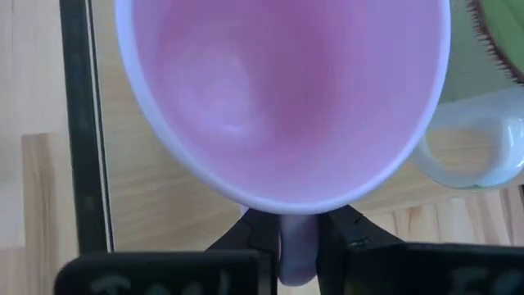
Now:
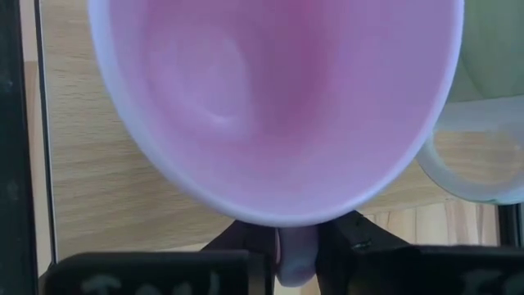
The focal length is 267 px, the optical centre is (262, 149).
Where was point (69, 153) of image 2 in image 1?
[125, 175]
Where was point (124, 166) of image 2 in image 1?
[167, 182]
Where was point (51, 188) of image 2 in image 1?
[114, 203]
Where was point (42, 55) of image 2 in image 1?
[102, 102]
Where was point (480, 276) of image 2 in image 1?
on the gripper
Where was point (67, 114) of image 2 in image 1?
[122, 145]
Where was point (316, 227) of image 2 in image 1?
on the gripper
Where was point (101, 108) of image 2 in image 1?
[146, 138]
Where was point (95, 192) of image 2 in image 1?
[146, 205]
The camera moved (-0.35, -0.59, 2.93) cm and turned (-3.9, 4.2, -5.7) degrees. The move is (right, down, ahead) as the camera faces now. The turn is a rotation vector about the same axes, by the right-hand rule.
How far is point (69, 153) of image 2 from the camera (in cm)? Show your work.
In image 1: (125, 175)
Lens distortion: small
Corrected for the turn = (125, 175) rotated by (3.9, -4.2, 5.7) degrees = (99, 142)
Parallax in x = 99 - 69 = 30 px
Pixels from centre = 99 - 262 = -163 px
Depth = (focal length * move right - pixels from centre * move ahead) / parallax = (267 * (-0.35) - (-163) * 2.93) / 30 = (-93.45 - (-477.59)) / 30 = 384.14 / 30 = 12.8 cm
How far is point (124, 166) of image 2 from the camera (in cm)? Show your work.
In image 1: (167, 182)
Lens distortion: small
Corrected for the turn = (167, 182) rotated by (3.9, -4.2, 5.7) degrees = (143, 154)
Parallax in x = 143 - 124 = 19 px
Pixels from centre = 143 - 262 = -119 px
Depth = (focal length * move right - pixels from centre * move ahead) / parallax = (267 * (-0.35) - (-119) * 2.93) / 19 = (-93.45 - (-348.67)) / 19 = 255.22 / 19 = 13.4 cm
